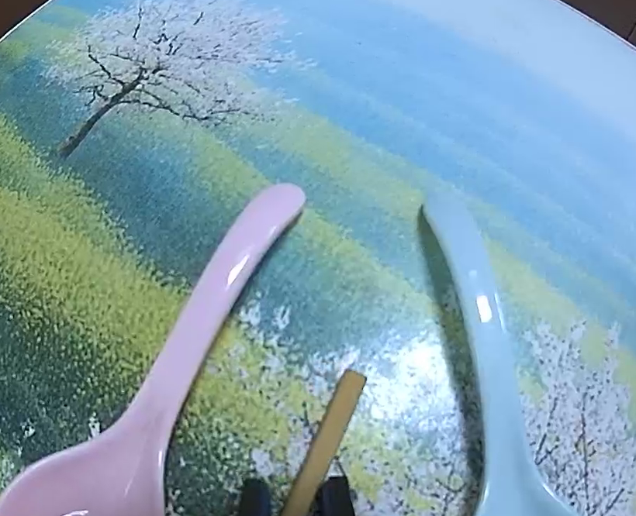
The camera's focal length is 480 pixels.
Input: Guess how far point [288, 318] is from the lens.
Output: Depth: 14.1 cm.
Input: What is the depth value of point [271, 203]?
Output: About 14.8 cm from the camera.
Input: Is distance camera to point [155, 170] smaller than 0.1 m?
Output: no
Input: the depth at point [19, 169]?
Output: About 17.1 cm.
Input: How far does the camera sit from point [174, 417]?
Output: Roughly 11.8 cm.
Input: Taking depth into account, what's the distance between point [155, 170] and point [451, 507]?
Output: Best guess: 15.0 cm.
